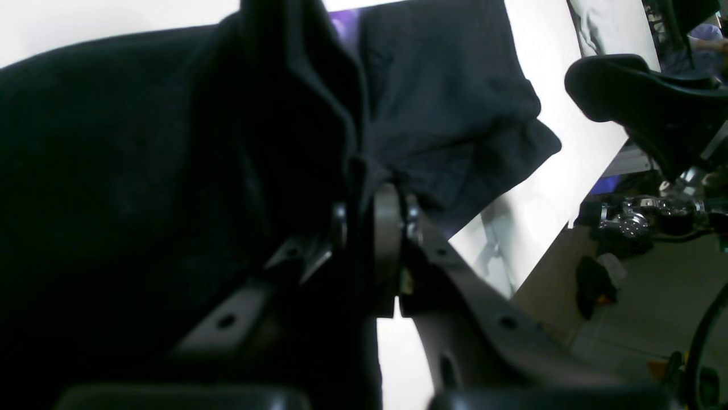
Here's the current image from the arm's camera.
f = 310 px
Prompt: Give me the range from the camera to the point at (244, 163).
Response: 134 mm

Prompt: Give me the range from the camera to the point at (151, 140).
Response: 121 mm

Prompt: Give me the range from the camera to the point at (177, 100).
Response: 125 mm

